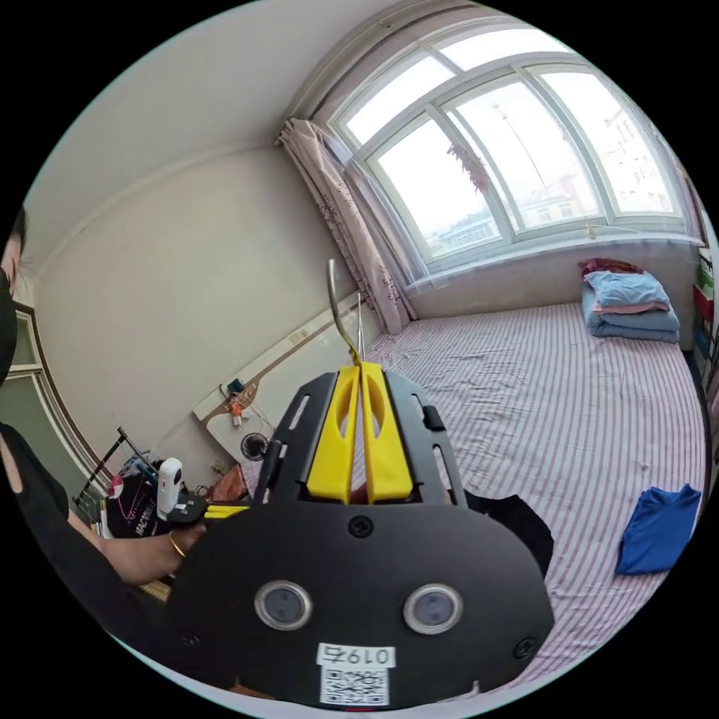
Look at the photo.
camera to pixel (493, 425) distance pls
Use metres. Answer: 0.742
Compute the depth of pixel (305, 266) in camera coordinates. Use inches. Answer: 72.6
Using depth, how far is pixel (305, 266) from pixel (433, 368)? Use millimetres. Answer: 1485
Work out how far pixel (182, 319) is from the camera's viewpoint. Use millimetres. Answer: 1309
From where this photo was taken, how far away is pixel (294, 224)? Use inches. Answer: 68.1
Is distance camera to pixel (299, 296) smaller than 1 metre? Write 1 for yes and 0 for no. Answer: 0
